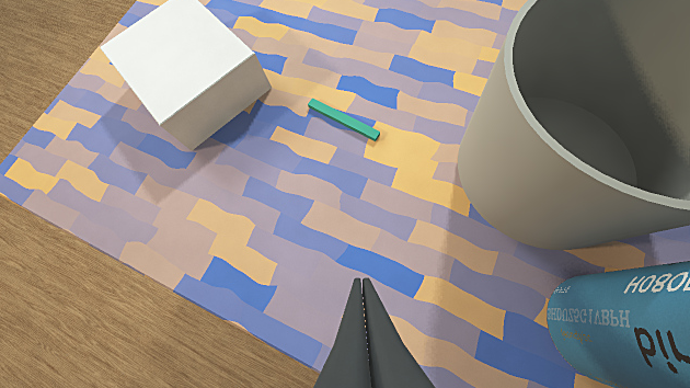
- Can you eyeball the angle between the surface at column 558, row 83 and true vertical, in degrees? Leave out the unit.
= 2
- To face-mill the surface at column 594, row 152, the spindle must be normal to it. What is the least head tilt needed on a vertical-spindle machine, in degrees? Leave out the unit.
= 0
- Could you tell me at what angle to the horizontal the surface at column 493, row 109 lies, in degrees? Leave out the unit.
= 88
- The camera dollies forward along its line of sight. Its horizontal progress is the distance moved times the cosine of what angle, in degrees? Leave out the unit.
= 71
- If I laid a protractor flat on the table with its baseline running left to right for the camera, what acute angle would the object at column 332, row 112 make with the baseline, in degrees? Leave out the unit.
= 33
